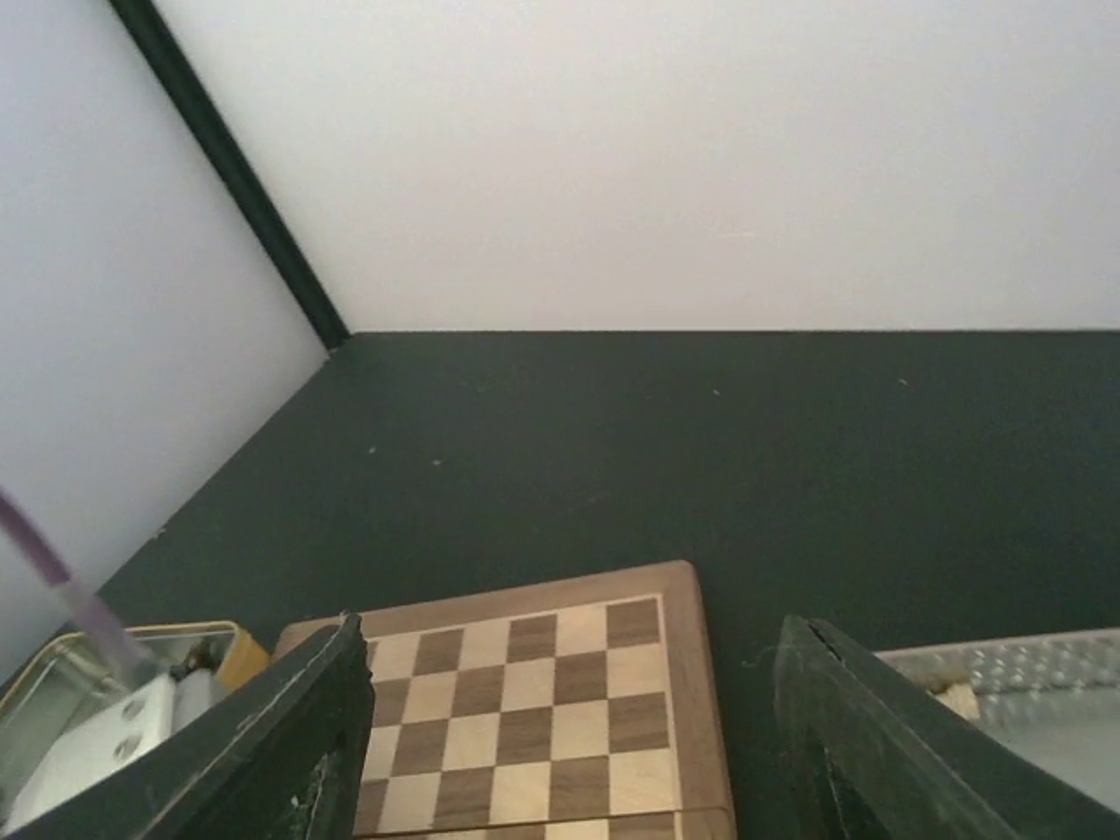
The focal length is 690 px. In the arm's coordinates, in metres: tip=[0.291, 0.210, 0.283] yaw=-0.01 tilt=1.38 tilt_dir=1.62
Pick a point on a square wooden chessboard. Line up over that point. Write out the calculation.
Square wooden chessboard: pixel (546, 713)
Spot straight below the gripper: below the picture
Offset right in the picture ≈ -0.088 m
Offset up in the picture ≈ 0.140 m
Picture right, in the arm's axes = (cos(yaw), sin(yaw)) = (cos(-0.01), sin(-0.01)) = (1.000, -0.010)
Picture up, in the arm's axes = (-sin(yaw), cos(yaw)) = (0.010, 1.000)
Move = offset right × picture right + offset up × picture up = -0.088 × (1.000, -0.010) + 0.140 × (0.010, 1.000) = (-0.087, 0.141) m
Target = tip + move = (0.291, 0.210) + (-0.087, 0.141) = (0.204, 0.351) m
Length of the move = √((-0.087)² + 0.141²) = 0.166 m
Lined up before moving (within 0.02 m)? 0.166 ≥ 0.02, so no
